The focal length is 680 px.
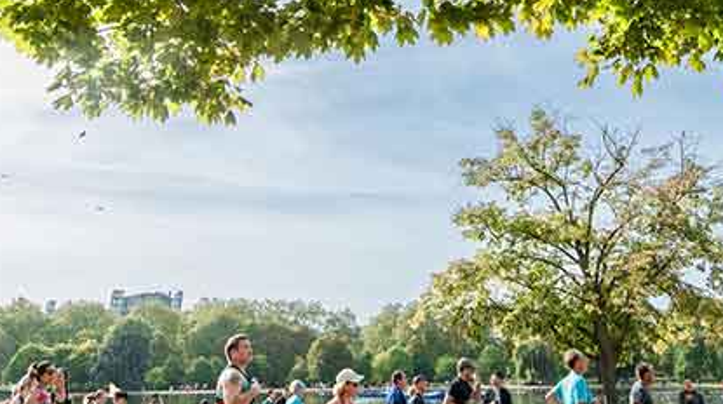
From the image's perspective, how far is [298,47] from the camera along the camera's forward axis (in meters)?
6.07

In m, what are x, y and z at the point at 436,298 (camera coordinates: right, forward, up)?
(1.86, 16.43, -2.35)

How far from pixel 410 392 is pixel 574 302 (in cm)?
492

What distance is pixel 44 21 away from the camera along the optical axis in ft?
19.3

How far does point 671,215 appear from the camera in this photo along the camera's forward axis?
15.0 metres

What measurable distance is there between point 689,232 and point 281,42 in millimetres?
12198

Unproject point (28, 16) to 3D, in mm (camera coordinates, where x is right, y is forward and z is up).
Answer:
(-2538, 5875, 1441)

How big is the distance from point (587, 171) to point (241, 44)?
1237cm

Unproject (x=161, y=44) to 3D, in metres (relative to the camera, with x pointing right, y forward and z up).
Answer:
(-1.58, 5.93, 1.27)

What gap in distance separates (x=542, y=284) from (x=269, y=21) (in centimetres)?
1126

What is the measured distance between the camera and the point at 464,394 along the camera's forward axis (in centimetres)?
1013

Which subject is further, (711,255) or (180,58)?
(711,255)

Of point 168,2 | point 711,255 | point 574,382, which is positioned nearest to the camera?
point 168,2

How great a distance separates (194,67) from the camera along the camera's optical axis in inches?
249

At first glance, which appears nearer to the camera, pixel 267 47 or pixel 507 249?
pixel 267 47

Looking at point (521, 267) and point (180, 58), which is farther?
point (521, 267)

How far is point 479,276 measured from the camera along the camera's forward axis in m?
15.8

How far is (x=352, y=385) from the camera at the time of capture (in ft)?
25.6

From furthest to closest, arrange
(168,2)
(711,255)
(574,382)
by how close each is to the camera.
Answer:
(711,255), (574,382), (168,2)

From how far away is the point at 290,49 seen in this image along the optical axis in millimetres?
6100

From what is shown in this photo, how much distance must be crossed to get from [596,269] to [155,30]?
12.3 meters

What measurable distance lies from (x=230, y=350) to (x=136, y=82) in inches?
104

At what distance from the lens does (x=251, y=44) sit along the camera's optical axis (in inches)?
235
